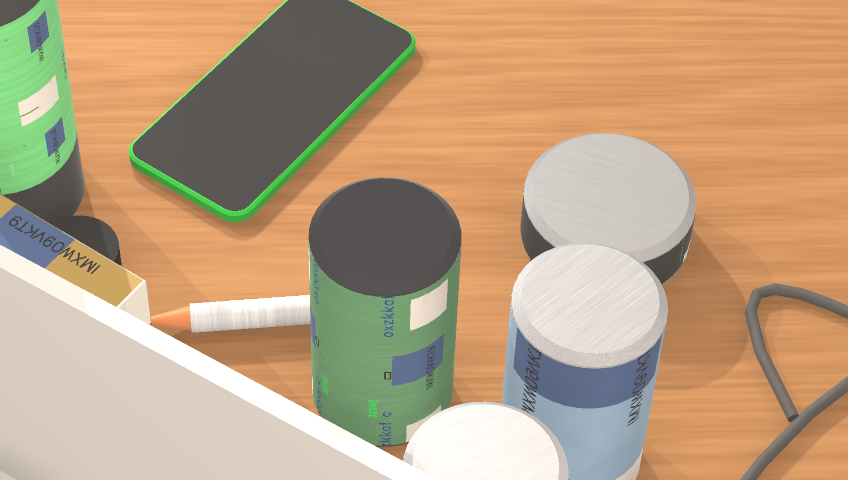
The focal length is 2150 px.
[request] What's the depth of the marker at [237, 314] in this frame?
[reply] about 1.030 m
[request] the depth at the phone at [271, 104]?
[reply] about 1.123 m
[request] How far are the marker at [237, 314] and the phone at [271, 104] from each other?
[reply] about 0.142 m
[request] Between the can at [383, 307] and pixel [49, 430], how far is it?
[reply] about 0.153 m
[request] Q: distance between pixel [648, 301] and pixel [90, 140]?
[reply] about 0.350 m
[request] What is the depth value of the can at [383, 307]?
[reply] about 0.913 m
